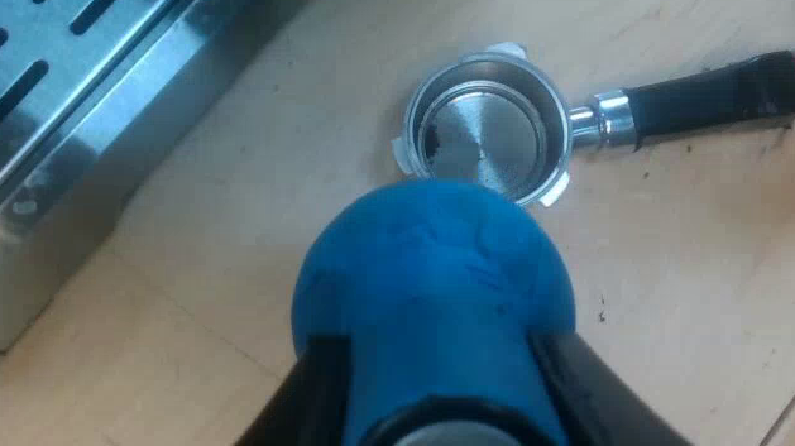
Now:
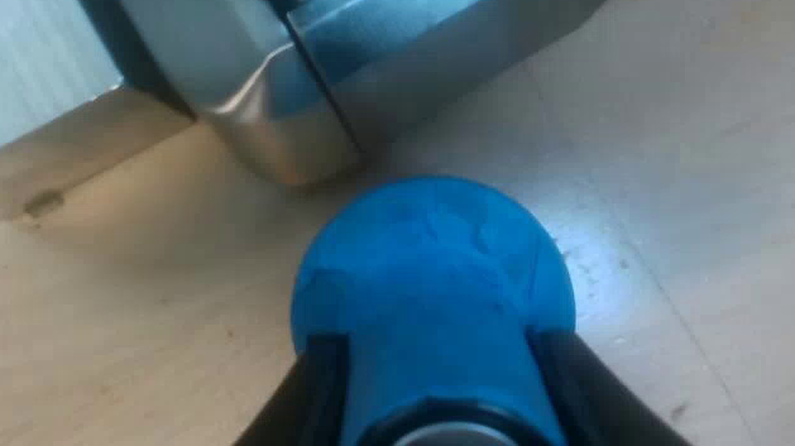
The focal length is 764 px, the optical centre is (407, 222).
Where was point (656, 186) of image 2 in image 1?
[221, 295]
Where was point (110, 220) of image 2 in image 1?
out of view
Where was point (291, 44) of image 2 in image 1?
out of view
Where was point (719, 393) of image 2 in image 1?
hidden
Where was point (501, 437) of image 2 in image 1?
moved
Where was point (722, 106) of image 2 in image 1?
[245, 232]
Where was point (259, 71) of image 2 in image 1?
out of view
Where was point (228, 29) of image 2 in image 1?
out of view
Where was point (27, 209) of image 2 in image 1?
out of view
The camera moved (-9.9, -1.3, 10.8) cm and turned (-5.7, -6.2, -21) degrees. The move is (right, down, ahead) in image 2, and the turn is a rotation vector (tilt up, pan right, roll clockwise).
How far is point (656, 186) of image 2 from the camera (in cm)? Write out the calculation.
In image 1: (221, 295)
Lens distortion: small
Without the rotation = (221, 295) rotated by (5.7, 6.2, 21) degrees = (305, 165)
Shift in x = 305 - 656 = -351 px
Pixels from centre = 305 - 407 = -102 px
Depth = (focal length × move right - pixels from centre × move ahead) / shift = (764 × (-9.9) - (-102) × 10.8) / (-351) = (-7563.6 - (-1101.6)) / (-351) = -6462 / (-351) = 18.4 cm
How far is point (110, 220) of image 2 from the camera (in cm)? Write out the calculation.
In image 1: out of view, so can't triangulate
Depth by eye ≈ 18.2 cm
